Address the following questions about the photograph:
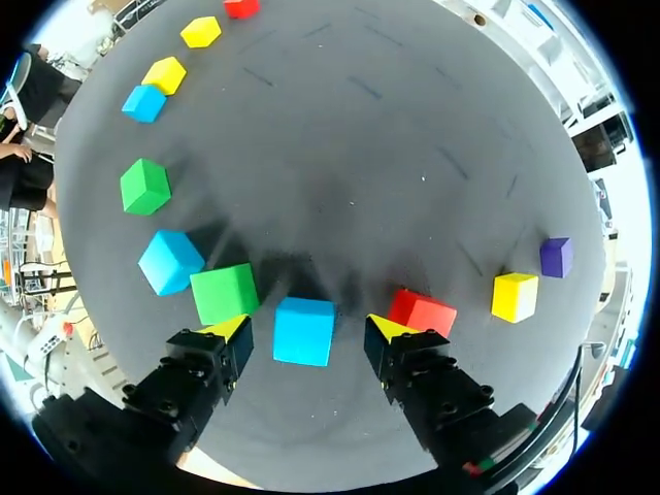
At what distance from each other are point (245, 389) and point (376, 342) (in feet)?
0.386

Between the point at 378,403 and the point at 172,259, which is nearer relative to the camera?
the point at 172,259

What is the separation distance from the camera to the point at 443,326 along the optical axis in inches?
3.89

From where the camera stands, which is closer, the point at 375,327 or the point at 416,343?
the point at 416,343

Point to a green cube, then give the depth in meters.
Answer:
(226,292), 0.106 meters

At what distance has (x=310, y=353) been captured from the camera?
0.334 ft

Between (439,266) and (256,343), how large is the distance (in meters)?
0.136

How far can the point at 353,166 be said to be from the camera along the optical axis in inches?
5.27

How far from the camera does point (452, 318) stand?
9.9cm

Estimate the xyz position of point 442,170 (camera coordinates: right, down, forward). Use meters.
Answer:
(0.090, -0.050, 0.131)

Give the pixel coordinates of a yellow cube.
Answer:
(166, 73)

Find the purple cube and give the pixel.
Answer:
[556, 258]

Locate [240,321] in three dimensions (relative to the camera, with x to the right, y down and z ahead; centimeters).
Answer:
(-3.7, 4.0, 9.9)

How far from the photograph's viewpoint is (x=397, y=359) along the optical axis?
2.58 inches

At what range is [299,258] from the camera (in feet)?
0.440

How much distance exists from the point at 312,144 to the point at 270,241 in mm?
70

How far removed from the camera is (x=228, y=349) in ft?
0.242

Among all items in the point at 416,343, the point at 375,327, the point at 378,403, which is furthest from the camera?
the point at 378,403

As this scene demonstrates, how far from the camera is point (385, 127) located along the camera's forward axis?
5.27 inches

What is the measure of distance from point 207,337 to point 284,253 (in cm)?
7.4
